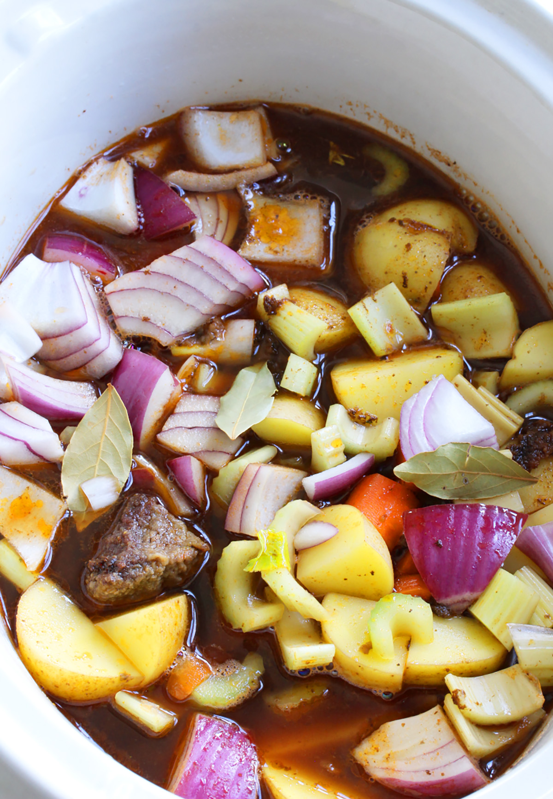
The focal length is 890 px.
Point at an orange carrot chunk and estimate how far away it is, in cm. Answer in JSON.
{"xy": [384, 505], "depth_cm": 34.3}
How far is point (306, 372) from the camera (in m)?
0.357
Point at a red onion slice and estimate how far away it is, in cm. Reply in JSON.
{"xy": [459, 547], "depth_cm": 32.5}
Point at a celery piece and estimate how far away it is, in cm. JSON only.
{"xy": [496, 695], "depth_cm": 31.7}
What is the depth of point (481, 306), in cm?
36.1
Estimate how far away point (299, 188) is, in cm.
38.8
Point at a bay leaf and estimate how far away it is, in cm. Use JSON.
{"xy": [464, 472], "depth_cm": 33.7}
